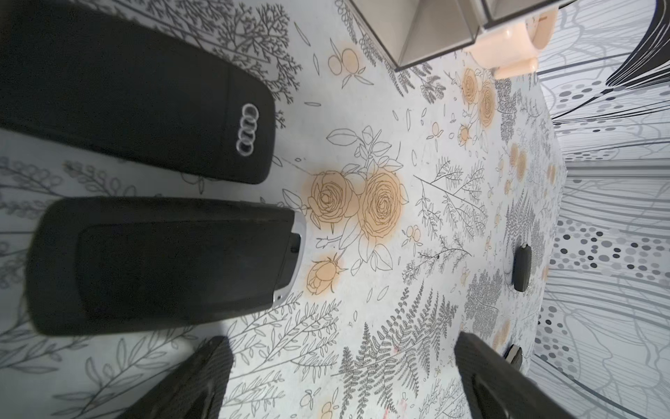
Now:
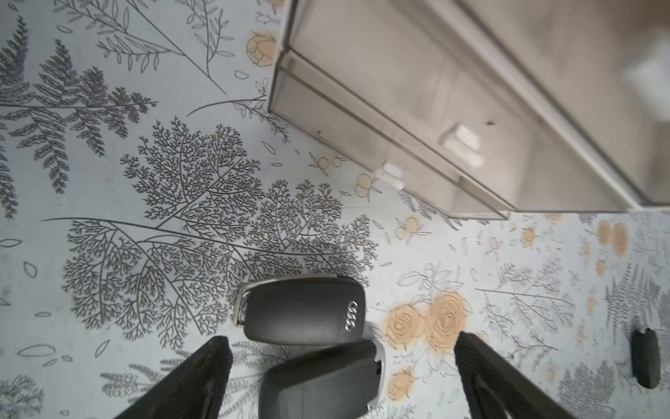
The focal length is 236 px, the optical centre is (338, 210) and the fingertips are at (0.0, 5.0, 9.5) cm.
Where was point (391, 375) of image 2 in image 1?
[312, 262]
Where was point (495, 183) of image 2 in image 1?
out of view
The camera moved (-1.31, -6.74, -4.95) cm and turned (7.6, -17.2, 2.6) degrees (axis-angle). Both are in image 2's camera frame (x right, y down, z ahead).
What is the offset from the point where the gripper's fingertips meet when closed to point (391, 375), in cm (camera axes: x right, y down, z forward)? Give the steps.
In image 1: (312, 262)
Lens distortion: small, but non-square pixels can throw off triangulation
Depth ≈ 16.5 cm
Right of the camera ≈ 3.7 cm
Down from the camera ≈ 10.8 cm
Offset = (right, down, depth) - fingertips = (3.7, 10.8, 16.5) - (0.0, 5.0, 9.5) = (3.7, 5.8, 7.0) cm
Between the fingers? no
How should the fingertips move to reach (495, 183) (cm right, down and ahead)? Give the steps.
In image 1: out of view, so can't triangulate
Depth ≈ 11.9 cm
Right of the camera = (x - centre x) * depth / focal length = (495 - 338) * 11.9 / 236 = 7.9 cm
Down from the camera = (y - centre y) * depth / focal length = (183 - 210) * 11.9 / 236 = -1.4 cm
Offset = (right, down, depth) - fingertips = (7.9, -1.4, 11.9) - (0.0, 5.0, 9.5) = (7.9, -6.4, 2.4) cm
Between the fingers? no
